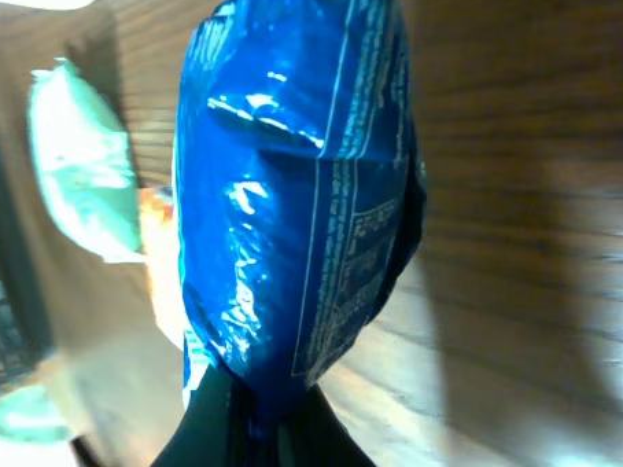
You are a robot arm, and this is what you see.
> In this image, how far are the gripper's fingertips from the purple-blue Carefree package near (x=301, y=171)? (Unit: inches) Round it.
~2in
